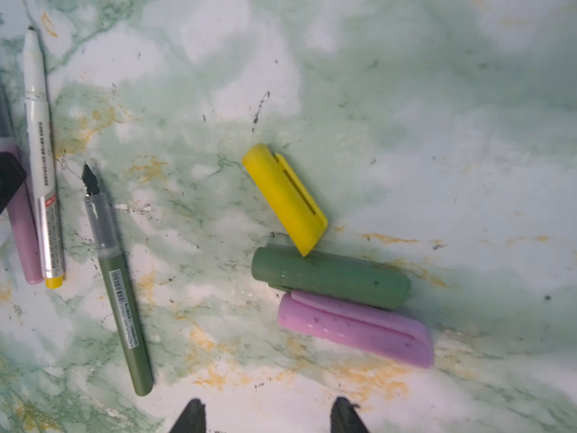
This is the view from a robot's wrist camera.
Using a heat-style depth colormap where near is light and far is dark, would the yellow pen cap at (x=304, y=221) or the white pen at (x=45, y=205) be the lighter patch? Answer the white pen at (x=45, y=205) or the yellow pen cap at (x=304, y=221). The yellow pen cap
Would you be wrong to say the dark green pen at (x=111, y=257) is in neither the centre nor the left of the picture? Yes
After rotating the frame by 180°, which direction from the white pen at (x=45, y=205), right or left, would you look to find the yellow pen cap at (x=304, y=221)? Left
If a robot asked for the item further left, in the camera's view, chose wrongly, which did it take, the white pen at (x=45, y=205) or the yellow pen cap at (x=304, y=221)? The yellow pen cap
